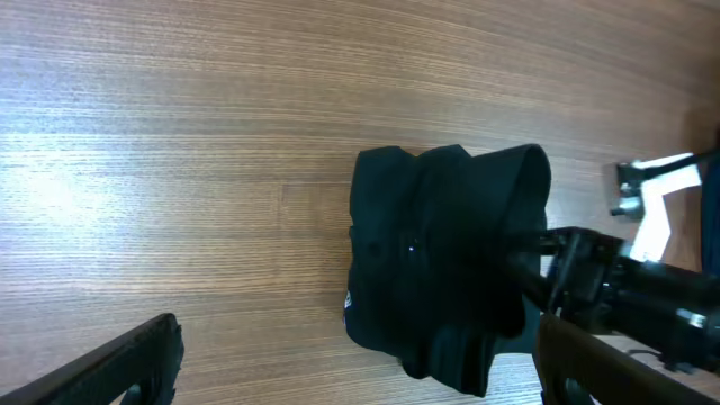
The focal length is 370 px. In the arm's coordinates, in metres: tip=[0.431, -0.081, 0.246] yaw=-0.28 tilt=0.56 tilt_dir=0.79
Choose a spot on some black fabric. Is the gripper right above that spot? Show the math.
Black fabric: at (439, 311)
Spot straight below the gripper: (281, 245)
Error right in the picture ≈ 0.138 m
Error up in the picture ≈ -0.057 m
Picture right, in the arm's axes = (cos(yaw), sin(yaw)) = (cos(-0.28), sin(-0.28)) = (0.961, -0.276)
Picture up, in the arm's axes = (-sin(yaw), cos(yaw)) = (0.276, 0.961)
Move = error right * picture right + error up * picture up = 0.138 * (0.961, -0.276) + (-0.057) * (0.276, 0.961) = (0.117, -0.093) m
New position = tip + move = (0.431, -0.081) + (0.117, -0.093) = (0.548, -0.174) m
Length of the move = sqrt(0.117^2 + (-0.093)^2) = 0.149 m
Lined up (within 0.02 m)? 0.149 >= 0.02, so no
